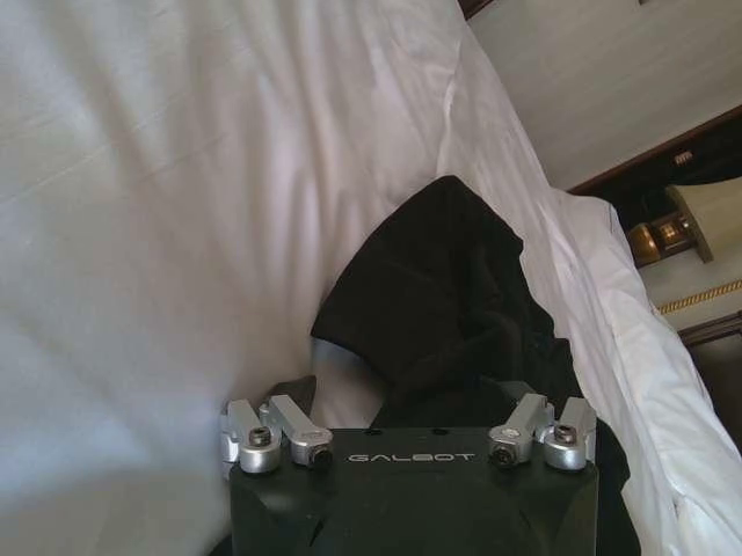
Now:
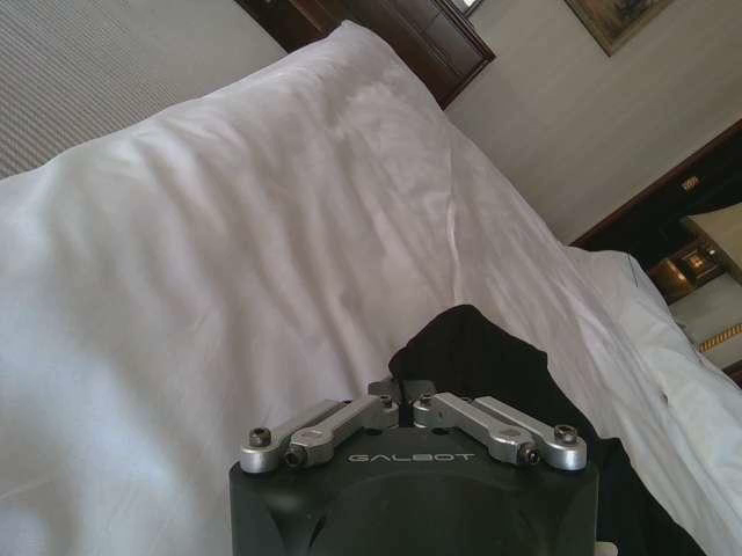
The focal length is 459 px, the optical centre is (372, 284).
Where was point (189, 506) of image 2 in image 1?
[112, 155]
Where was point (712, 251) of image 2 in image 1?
[686, 225]
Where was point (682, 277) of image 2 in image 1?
[652, 244]
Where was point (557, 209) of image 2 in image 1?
[549, 159]
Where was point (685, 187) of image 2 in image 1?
[678, 160]
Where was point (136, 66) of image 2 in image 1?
out of view
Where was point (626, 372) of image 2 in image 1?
[585, 297]
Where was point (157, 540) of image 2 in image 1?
[67, 164]
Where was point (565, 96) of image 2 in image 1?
[585, 39]
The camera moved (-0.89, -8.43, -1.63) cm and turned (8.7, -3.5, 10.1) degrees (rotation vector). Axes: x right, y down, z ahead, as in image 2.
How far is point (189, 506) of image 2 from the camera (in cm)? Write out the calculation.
Same point in image 1: (112, 155)
Lens distortion: small
Without the rotation = (112, 155) rotated by (-8.7, 3.5, -10.1) degrees = (142, 272)
Disparity in y = 272 - 506 = -234 px
Pixels from centre = 272 - 284 = -12 px
Depth = (focal length * move down - pixels from centre * move ahead) / disparity = (459 * (-8.43) - (-12) * (-1.63)) / (-234) = (-3869.37 - 19.56) / (-234) = -3888.93 / (-234) = 16.6 cm
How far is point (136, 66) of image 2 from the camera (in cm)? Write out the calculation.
Same point in image 1: out of view, so can't triangulate
Depth by eye ~ 67.2 cm
